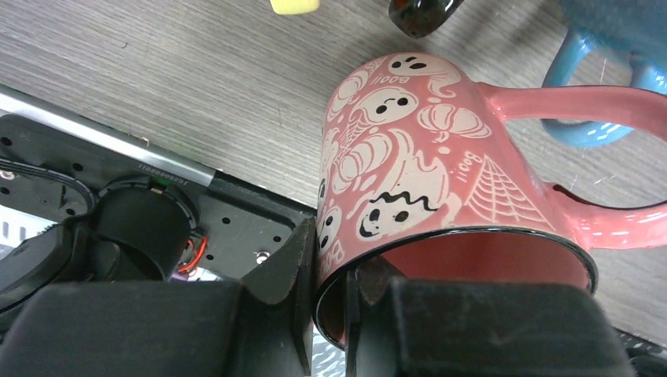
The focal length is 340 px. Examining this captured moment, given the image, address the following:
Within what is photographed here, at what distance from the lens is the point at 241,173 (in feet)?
0.791

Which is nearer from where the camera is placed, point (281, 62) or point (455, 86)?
point (455, 86)

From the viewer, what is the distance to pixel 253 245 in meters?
0.264

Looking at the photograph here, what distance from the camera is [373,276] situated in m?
0.086

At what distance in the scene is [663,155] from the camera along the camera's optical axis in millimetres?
249

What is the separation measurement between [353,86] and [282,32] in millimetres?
74

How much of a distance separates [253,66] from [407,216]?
157 millimetres

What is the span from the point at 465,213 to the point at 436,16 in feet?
0.279

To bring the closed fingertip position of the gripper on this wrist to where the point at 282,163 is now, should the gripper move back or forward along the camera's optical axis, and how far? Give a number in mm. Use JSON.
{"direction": "forward", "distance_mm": 89}

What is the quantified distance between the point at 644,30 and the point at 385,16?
0.378ft

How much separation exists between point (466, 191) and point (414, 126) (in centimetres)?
3.2

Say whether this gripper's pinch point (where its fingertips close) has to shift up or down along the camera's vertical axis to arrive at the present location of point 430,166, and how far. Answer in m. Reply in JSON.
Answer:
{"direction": "up", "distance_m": 0.025}

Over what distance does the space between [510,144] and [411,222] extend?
0.052 m

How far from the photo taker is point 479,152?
0.098 meters

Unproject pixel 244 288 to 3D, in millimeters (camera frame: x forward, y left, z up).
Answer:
(39, 10, -11)

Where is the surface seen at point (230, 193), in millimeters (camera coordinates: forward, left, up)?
(248, 75, -2)

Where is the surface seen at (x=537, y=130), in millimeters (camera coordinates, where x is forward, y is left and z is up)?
(233, -141, 42)

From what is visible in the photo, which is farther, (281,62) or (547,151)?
(547,151)

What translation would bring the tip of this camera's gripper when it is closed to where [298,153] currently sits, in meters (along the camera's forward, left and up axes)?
(0.085, 0.021, 0.043)

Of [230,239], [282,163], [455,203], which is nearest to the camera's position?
[455,203]

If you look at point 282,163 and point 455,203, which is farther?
point 282,163

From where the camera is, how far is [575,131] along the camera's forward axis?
0.145 metres

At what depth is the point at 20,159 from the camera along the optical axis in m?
0.216

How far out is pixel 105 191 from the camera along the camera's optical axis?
22.4 centimetres

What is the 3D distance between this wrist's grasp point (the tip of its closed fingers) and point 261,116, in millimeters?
106

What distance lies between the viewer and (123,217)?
0.647 ft

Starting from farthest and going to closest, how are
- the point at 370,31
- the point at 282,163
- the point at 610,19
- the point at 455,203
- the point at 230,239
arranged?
the point at 230,239 > the point at 282,163 > the point at 370,31 > the point at 610,19 > the point at 455,203
